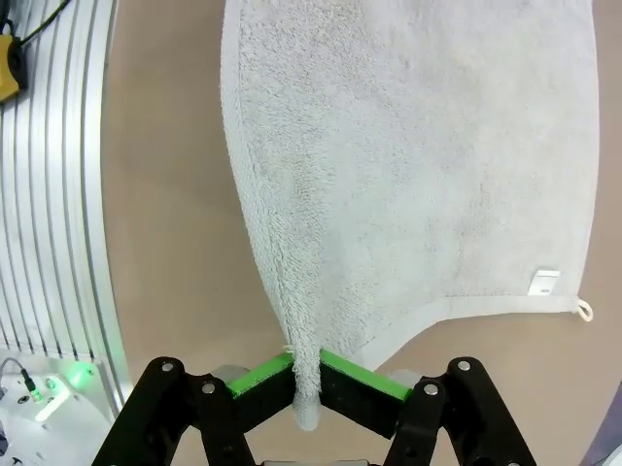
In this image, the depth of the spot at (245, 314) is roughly 0.25 m.
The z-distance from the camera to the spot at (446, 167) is 0.24 m.
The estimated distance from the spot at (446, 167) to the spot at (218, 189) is 0.16 m.
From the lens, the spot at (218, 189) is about 0.23 m away.
